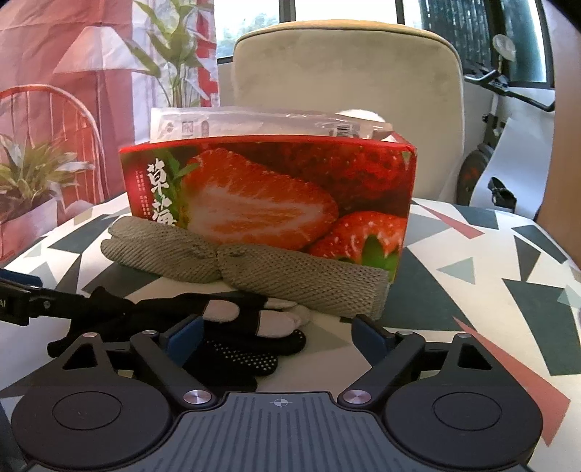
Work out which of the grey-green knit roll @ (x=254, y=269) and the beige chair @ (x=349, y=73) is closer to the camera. The grey-green knit roll
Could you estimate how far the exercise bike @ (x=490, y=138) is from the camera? 96.7 cm
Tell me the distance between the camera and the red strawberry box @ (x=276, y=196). 23.2 cm
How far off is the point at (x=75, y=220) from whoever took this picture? 44.1 cm
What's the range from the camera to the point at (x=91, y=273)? 27.4 cm
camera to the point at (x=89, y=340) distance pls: 7.5 cm
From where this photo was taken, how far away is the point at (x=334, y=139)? 19.4 cm
